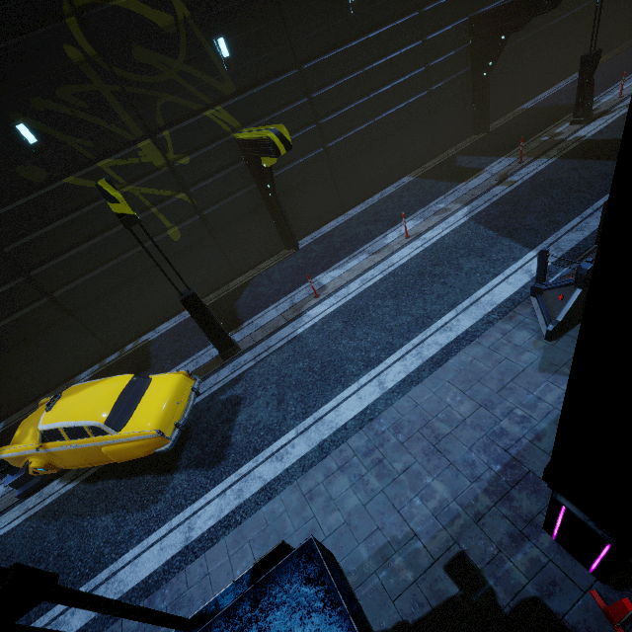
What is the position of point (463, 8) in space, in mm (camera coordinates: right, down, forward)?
(6442, -13423, 13789)

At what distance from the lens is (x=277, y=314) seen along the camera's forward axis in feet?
36.0

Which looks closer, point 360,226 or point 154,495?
point 154,495

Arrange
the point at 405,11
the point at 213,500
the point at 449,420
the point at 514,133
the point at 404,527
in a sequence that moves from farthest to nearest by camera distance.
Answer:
the point at 514,133, the point at 405,11, the point at 213,500, the point at 449,420, the point at 404,527

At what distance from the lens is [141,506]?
23.5 feet

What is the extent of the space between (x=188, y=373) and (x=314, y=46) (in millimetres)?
12666

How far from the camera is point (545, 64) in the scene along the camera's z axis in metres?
17.6

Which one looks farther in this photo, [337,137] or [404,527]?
[337,137]

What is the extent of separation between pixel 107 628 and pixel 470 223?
44.7ft

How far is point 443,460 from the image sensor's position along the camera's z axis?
5668 millimetres

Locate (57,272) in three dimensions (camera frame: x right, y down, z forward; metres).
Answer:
(-8.92, -1.52, 10.91)

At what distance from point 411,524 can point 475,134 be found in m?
18.9

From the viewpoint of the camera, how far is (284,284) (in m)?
12.3

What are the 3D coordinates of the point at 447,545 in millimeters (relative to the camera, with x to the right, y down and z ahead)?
(1995, 3474, 4781)

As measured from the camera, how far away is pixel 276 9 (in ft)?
35.7

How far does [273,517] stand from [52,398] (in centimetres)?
597

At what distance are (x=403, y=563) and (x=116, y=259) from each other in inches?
494

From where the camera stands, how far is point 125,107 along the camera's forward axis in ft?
33.2

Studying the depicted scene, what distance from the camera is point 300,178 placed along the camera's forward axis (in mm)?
13547

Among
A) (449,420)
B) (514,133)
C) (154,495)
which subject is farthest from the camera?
(514,133)

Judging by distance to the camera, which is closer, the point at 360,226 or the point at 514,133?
the point at 360,226

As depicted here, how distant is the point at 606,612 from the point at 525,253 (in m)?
7.77

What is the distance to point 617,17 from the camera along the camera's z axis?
18.7m
